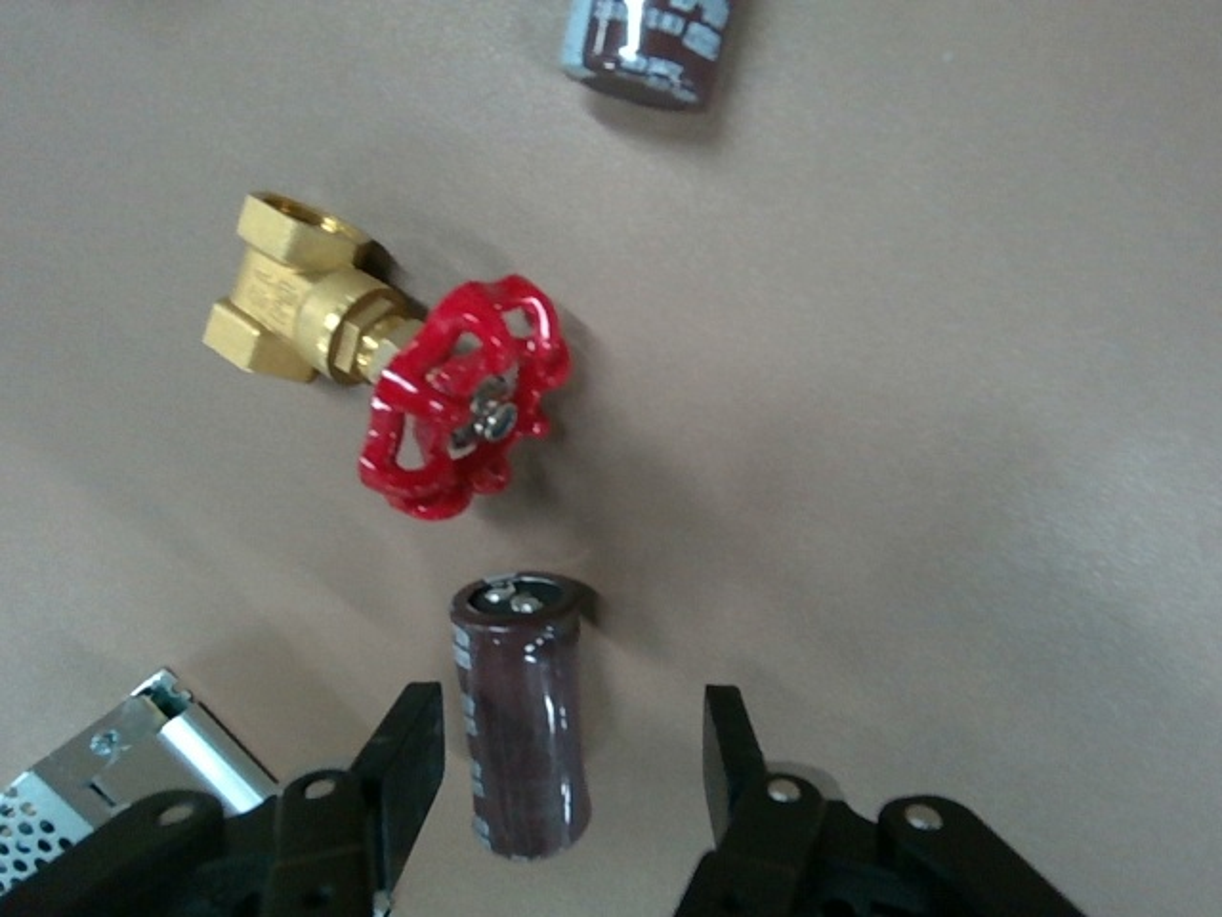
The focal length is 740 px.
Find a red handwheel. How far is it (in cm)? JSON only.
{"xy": [466, 394], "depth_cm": 13.3}
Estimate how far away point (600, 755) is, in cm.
19.5
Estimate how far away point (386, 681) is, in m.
0.198
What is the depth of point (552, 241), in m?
0.162
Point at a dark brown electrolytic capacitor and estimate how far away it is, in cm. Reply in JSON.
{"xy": [522, 717], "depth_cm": 16.3}
